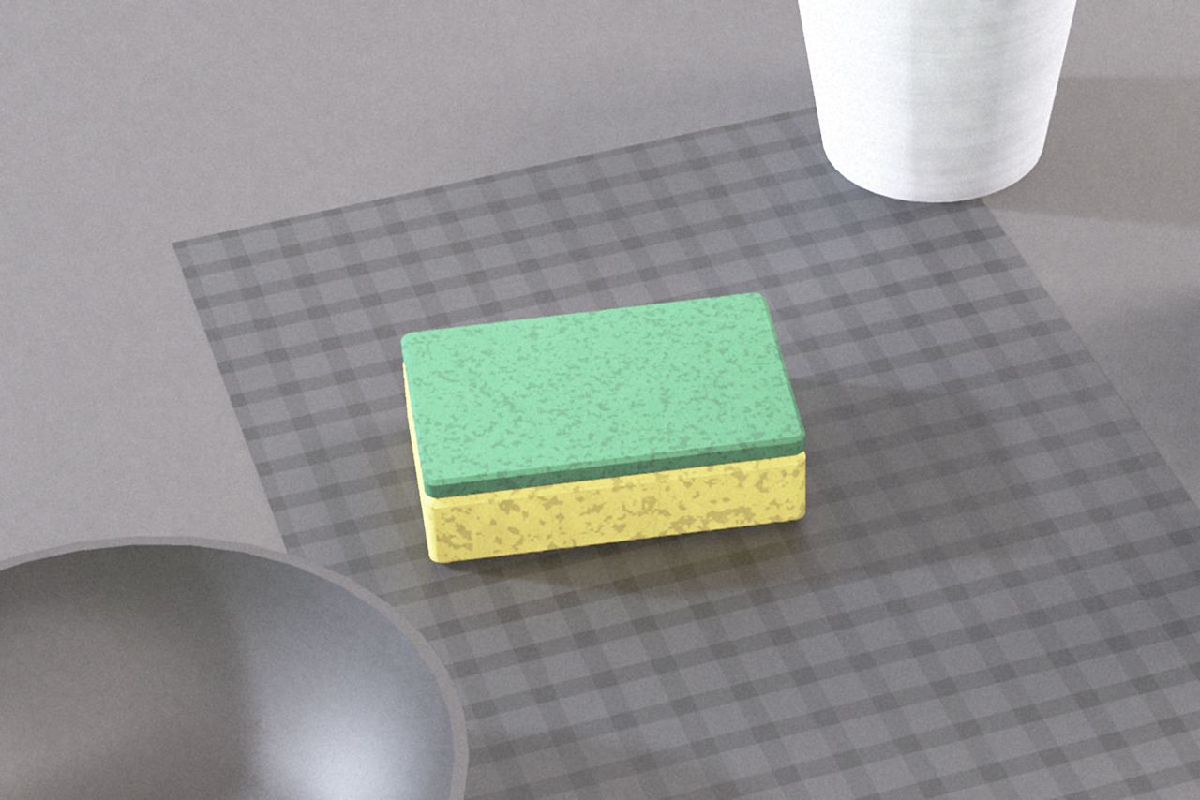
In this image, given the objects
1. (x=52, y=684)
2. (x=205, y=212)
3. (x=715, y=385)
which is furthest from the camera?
(x=205, y=212)

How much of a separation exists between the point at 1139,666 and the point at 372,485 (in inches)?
7.72

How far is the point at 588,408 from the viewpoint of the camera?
84.8cm

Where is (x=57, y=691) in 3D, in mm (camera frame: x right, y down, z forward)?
(-123, 66, 794)

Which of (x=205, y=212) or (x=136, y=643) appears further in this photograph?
(x=205, y=212)

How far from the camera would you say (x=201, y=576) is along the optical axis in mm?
793

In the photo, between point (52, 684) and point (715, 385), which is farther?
point (715, 385)

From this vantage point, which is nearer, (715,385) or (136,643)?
(136,643)

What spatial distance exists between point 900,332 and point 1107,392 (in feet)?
0.189

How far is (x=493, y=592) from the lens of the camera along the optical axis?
83.9 cm

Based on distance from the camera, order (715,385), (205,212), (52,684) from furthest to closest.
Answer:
(205,212) → (715,385) → (52,684)

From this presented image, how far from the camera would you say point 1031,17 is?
0.916 m

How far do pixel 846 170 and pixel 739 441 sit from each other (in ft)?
0.497

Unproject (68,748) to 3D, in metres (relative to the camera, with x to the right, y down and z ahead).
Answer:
(-0.120, 0.079, 0.791)

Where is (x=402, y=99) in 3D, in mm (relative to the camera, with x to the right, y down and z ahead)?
(-57, -86, 1005)

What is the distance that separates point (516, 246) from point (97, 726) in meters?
0.213

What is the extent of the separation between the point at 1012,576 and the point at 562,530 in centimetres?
10.8

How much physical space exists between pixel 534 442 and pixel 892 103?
0.160m

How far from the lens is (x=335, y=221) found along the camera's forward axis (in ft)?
3.148

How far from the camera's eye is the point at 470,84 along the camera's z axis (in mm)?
1010

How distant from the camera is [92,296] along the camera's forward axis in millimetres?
938

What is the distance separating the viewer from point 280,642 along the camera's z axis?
79.0 centimetres

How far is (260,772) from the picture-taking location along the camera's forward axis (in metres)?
0.785
